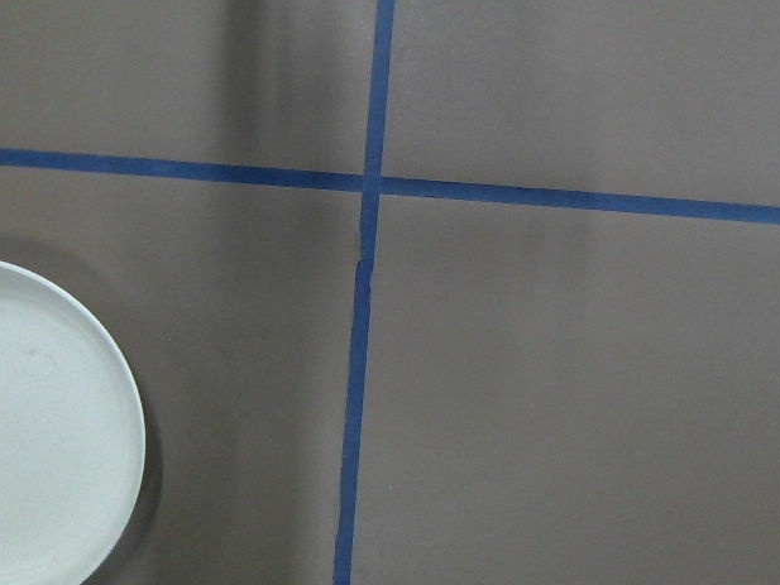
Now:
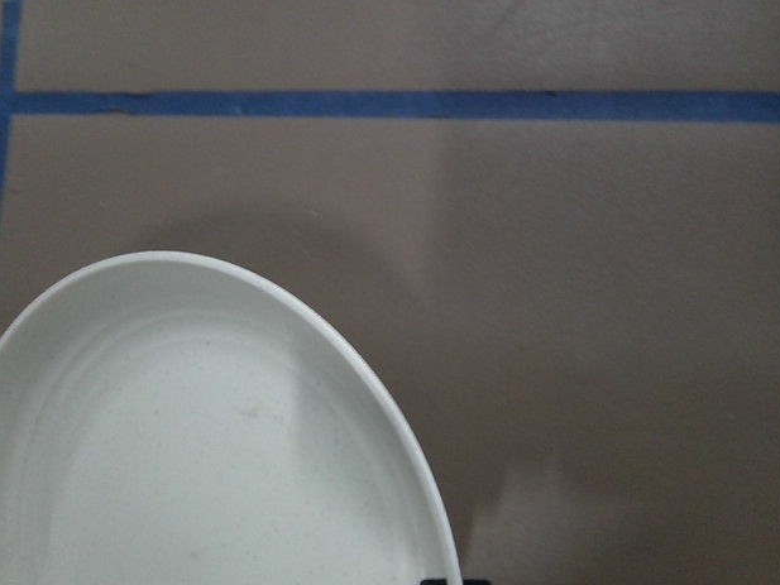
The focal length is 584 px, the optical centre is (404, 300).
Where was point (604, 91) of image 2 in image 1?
[105, 155]
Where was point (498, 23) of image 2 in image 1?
[43, 108]
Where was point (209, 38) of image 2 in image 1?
out of view
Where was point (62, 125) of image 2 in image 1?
out of view
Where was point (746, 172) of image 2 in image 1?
[180, 205]
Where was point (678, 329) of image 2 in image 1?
[146, 292]
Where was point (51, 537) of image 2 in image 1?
out of view
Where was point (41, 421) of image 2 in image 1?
out of view
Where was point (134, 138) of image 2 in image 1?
out of view
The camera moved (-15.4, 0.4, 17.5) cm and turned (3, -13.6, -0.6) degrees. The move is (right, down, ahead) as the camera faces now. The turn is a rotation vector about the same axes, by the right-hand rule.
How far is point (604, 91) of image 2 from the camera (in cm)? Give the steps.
Match in image 1: (105, 155)
Lens distortion: small
With the camera's turn undone = (105, 155) rotated by (-3, 13.6, 0.6) degrees = (267, 196)
Disparity in x = 267 - 604 = -337 px
Pixels from centre = 267 - 404 = -137 px
Depth = (focal length * move right - pixels from centre * move ahead) / disparity = (584 * (-15.4) - (-137) * 17.5) / (-337) = (-8993.6 - (-2397.5)) / (-337) = -6596.1 / (-337) = 19.6 cm
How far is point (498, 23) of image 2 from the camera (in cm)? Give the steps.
Match in image 1: (43, 108)
Lens distortion: small
With the camera's turn undone = (43, 108) rotated by (-3, 13.6, 0.6) degrees = (218, 157)
Disparity in x = 218 - 498 = -280 px
Pixels from centre = 218 - 404 = -186 px
Depth = (focal length * move right - pixels from centre * move ahead) / disparity = (584 * (-15.4) - (-186) * 17.5) / (-280) = (-8993.6 - (-3255)) / (-280) = -5738.6 / (-280) = 20.5 cm
